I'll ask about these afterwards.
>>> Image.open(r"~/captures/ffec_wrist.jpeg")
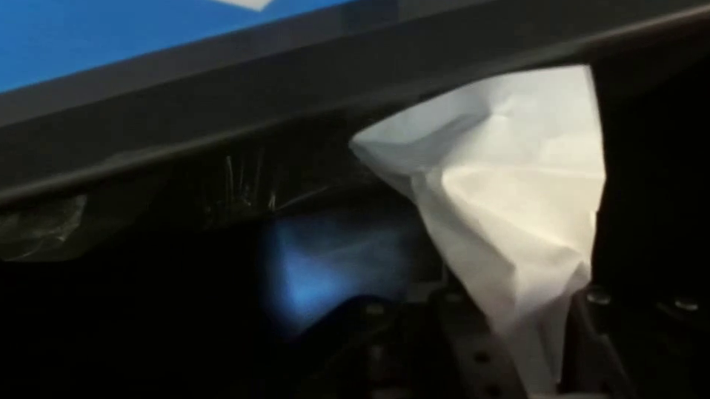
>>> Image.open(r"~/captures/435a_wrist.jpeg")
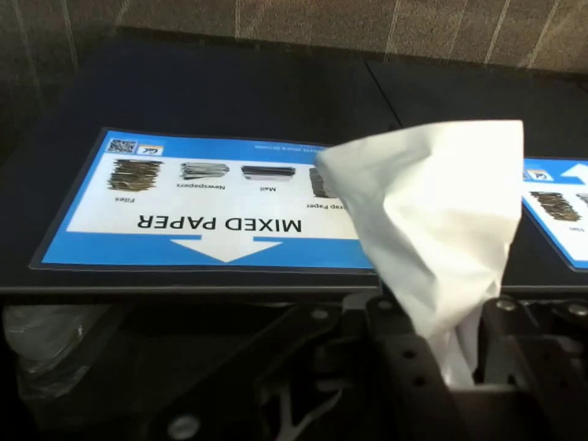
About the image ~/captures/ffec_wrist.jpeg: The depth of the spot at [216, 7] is 125 millimetres.
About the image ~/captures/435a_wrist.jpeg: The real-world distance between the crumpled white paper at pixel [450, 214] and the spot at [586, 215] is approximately 475 millimetres.
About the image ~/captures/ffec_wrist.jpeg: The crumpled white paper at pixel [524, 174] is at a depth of 124 millimetres.
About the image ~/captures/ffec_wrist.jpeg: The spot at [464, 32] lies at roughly 120 millimetres from the camera.
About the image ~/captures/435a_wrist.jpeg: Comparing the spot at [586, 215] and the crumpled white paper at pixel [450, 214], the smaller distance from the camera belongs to the crumpled white paper at pixel [450, 214].
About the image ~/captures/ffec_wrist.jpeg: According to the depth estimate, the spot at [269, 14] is 124 millimetres from the camera.
